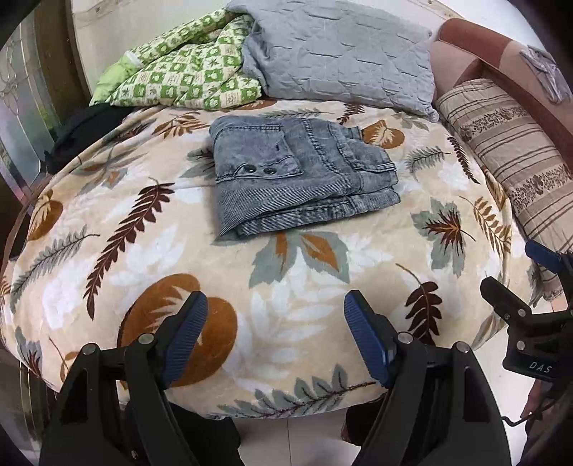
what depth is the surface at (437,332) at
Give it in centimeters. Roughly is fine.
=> 19 cm
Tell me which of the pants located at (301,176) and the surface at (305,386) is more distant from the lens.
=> the pants located at (301,176)
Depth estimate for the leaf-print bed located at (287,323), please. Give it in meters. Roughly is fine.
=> 0.20 m
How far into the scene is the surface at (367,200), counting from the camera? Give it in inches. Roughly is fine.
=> 10 in
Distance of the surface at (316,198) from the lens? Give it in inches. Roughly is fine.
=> 9 in
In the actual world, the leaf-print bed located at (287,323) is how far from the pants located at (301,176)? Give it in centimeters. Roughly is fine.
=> 16 cm
